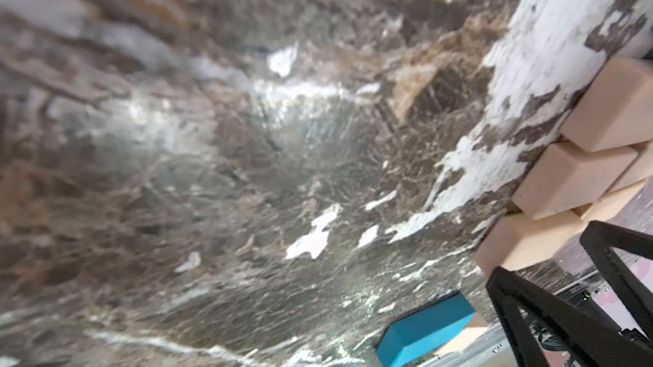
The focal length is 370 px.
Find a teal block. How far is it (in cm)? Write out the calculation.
Pixel: (425, 329)
Edges: (377, 354), (472, 306)
Apparent size = sqrt((472 - 377)^2 + (354 - 306)^2) = 106 px
Physical size: about 6.4 cm
Depth = focal length * physical size / apparent size = 370 * 6.4 / 106 = 22.3 cm
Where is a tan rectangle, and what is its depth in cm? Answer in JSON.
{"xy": [570, 177], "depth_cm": 14.7}
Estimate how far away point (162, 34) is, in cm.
5.5
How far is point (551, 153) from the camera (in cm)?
15.0
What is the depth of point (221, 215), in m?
0.09
